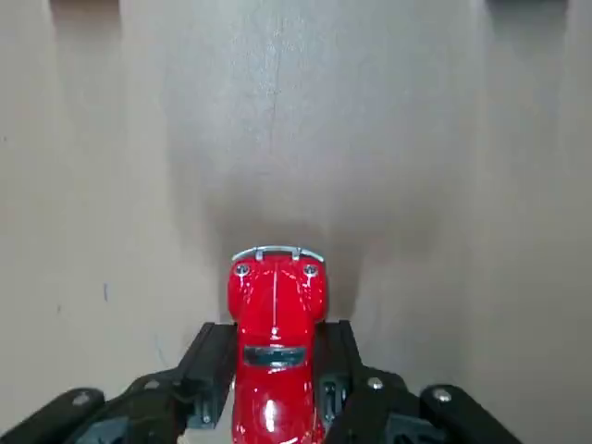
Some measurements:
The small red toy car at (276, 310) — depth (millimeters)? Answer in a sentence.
The small red toy car at (276, 310) lies at roughly 137 millimetres from the camera.
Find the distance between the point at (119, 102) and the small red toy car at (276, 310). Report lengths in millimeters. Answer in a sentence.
Between the point at (119, 102) and the small red toy car at (276, 310), the distance is 126 millimetres.
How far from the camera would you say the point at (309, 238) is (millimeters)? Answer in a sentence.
Relative to the camera, the point at (309, 238) sits at a depth of 177 millimetres.
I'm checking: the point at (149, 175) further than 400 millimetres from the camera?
nope
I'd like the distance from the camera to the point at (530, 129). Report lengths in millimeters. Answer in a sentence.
Seen from the camera, the point at (530, 129) lies at a depth of 166 millimetres.
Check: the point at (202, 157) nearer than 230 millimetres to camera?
yep
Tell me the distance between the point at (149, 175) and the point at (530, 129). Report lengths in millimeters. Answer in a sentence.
The direct distance between the point at (149, 175) and the point at (530, 129) works out to 184 millimetres.
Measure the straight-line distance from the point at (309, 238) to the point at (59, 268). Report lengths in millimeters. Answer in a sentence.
The 3D distance between the point at (309, 238) and the point at (59, 268) comes to 131 millimetres.
